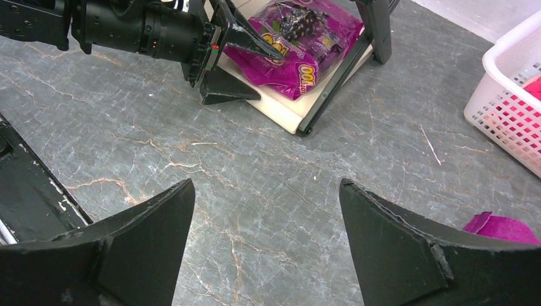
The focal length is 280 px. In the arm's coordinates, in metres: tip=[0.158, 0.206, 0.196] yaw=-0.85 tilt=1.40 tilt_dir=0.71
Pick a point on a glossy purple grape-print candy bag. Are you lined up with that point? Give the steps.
Glossy purple grape-print candy bag: at (309, 28)
Spot straight below the gripper: (255, 249)
Error right in the picture: about 0.064 m
Error up in the picture: about 0.277 m
Picture right, in the arm's axes = (cos(yaw), sin(yaw)) = (cos(-0.85), sin(-0.85)) = (0.660, -0.751)
Picture up, in the arm's axes = (-sin(yaw), cos(yaw)) = (0.751, 0.660)
Move = error right * picture right + error up * picture up = 0.064 * (0.660, -0.751) + 0.277 * (0.751, 0.660) = (0.250, 0.135) m
New position = tip + move = (0.158, 0.206) + (0.250, 0.135) = (0.408, 0.341) m
Length of the move = sqrt(0.250^2 + 0.135^2) = 0.284 m
Lined up (within 0.02 m)? 0.284 >= 0.02, so no
